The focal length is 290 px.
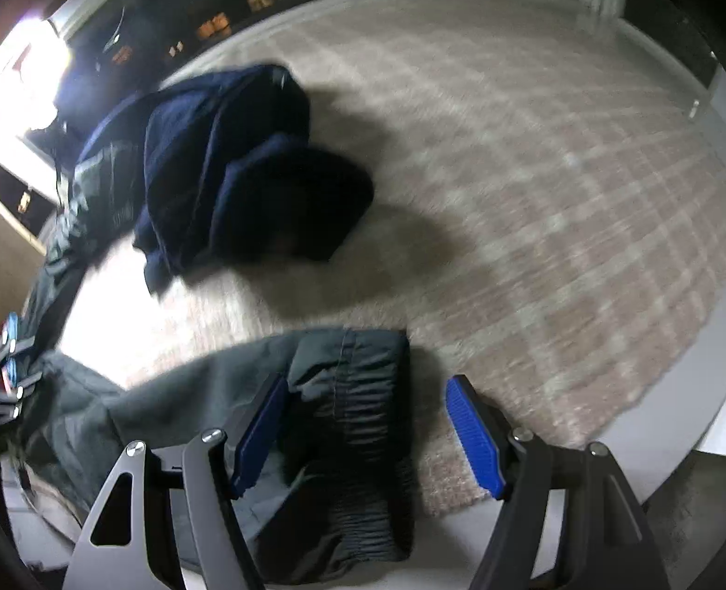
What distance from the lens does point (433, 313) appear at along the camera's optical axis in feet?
0.427

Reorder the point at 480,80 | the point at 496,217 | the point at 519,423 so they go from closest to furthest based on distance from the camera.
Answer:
the point at 519,423
the point at 496,217
the point at 480,80

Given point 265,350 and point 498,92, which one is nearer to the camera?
point 265,350

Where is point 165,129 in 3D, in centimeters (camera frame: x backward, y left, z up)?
(-13.0, 13.0, 11.0)

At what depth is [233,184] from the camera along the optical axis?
0.354 ft

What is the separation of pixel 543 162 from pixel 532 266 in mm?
81

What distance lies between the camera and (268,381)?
104 millimetres

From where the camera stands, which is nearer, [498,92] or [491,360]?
[491,360]

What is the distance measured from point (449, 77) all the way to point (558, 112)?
100 millimetres

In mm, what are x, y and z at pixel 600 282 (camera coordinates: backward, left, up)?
(-115, -129, 8)

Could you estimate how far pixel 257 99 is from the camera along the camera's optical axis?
0.453 ft

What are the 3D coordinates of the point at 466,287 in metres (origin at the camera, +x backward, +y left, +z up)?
(-0.131, -0.050, 0.004)

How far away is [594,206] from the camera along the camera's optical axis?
12.9 centimetres

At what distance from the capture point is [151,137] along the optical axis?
13.1 centimetres

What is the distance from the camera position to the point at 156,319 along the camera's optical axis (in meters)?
0.163

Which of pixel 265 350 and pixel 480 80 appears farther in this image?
pixel 480 80

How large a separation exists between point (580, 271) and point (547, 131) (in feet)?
0.387

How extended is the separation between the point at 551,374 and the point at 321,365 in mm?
105

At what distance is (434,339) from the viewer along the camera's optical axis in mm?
126

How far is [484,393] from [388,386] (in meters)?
0.045

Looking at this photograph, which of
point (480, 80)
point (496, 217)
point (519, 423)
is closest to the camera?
point (519, 423)

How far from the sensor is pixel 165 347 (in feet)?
0.505

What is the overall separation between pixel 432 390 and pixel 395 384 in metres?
0.020
